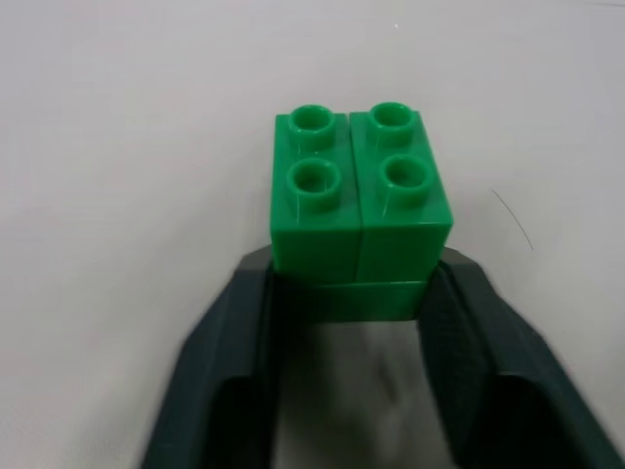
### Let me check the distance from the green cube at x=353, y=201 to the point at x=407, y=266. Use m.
Roughly 0.018 metres

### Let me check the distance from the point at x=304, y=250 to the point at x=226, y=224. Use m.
Roughly 0.044 metres

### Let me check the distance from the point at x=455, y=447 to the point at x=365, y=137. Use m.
Roughly 0.065 metres

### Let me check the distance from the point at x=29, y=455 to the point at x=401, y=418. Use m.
Roughly 0.078 metres

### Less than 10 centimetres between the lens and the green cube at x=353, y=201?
Yes

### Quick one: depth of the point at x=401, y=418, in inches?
Roughly 3.2 inches

